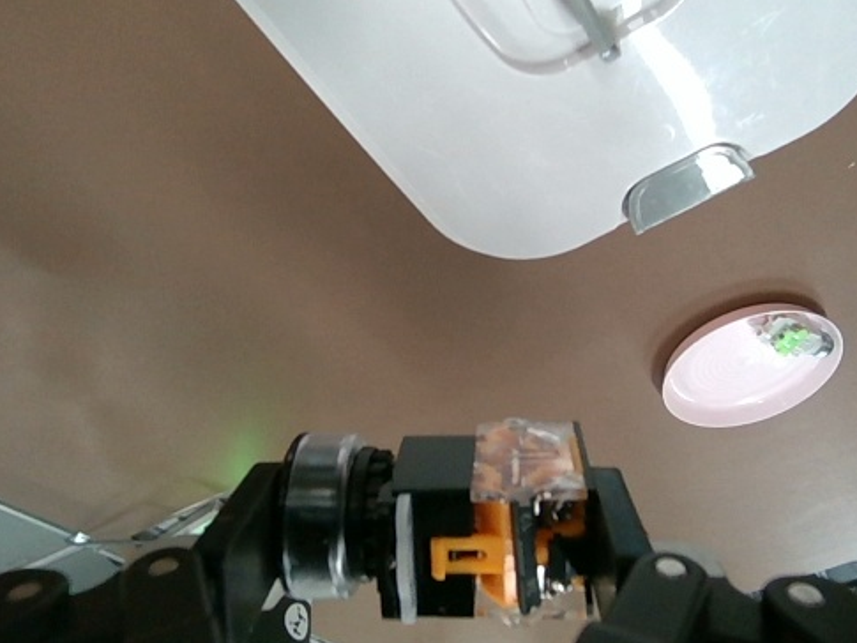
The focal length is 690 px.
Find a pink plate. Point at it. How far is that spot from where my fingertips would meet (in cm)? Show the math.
Where the fingertips would meet: at (436, 517), depth ≈ 16.4 cm
Pink plate: at (750, 368), depth ≈ 70.0 cm
Ahead = object depth - fingertip depth = 70.0 - 16.4 = 53.6 cm
Right of the fingertips ≈ 28.8 cm
Down from the fingertips ≈ 5.1 cm
Total distance = sqrt(ahead^2 + right^2 + down^2) = sqrt(53.6^2 + 28.8^2 + 5.1^2) = 61.1 cm
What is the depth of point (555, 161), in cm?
32.0
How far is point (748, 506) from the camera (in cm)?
93.7
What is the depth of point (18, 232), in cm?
49.8
